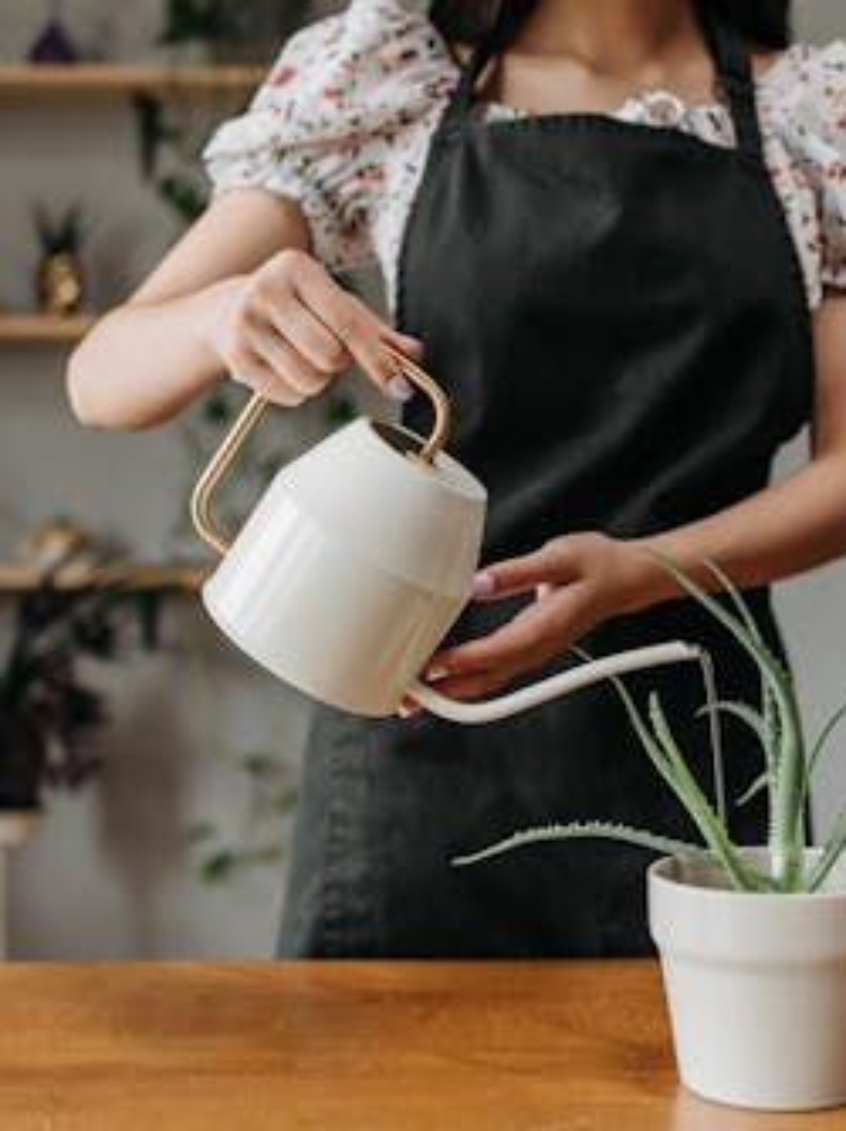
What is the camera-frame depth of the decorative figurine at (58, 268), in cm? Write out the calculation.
Edges: (43, 205), (49, 315)
Real span across the line of sight ≈ 19.4 cm
Span in the image = √((49 − 43)² + (315 − 205)²) = 110 px
Focal length ≈ 1940 px
Depth = focal length × real span / span in the image = 1940 × 19.4 / 110 = 342.1 cm
